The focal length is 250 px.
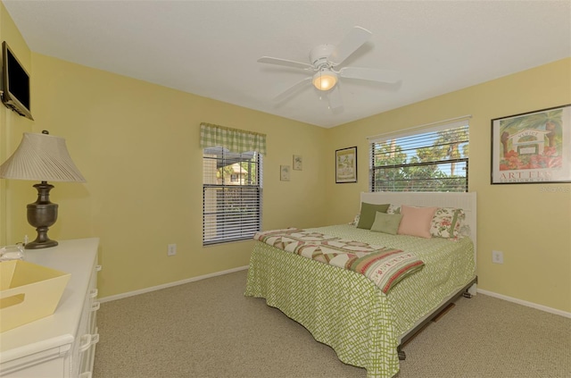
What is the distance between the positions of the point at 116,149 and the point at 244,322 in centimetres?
223

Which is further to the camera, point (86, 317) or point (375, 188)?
point (375, 188)

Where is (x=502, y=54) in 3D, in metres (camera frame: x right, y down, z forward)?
(1.97, -1.22, 2.25)

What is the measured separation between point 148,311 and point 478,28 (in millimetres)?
3740

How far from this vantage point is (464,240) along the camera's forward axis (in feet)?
8.77

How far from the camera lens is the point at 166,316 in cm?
231

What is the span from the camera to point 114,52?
7.42 feet

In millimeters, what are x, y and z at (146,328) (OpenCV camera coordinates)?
(-1187, 1191, 2119)

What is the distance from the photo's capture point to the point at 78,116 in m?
2.48

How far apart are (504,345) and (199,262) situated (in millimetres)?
3139

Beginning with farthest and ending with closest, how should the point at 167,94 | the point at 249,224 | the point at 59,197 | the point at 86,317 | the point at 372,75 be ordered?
the point at 249,224 > the point at 167,94 > the point at 59,197 > the point at 372,75 > the point at 86,317

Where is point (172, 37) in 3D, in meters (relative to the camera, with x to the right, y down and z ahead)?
(-0.93, -1.25, 2.04)

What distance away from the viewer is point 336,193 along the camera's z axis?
455 centimetres

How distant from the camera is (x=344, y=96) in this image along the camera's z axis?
3207 millimetres

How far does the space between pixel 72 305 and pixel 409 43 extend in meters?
2.69

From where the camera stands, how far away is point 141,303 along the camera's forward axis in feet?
8.43

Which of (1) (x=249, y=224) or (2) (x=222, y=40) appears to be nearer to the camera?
(2) (x=222, y=40)

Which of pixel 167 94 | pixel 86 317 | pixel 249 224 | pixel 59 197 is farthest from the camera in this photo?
pixel 249 224

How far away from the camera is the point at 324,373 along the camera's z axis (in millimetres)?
1618

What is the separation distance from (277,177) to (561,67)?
3372mm

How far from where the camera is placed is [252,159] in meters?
3.85

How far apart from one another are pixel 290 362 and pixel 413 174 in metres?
2.89

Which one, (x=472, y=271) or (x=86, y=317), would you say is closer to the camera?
(x=86, y=317)
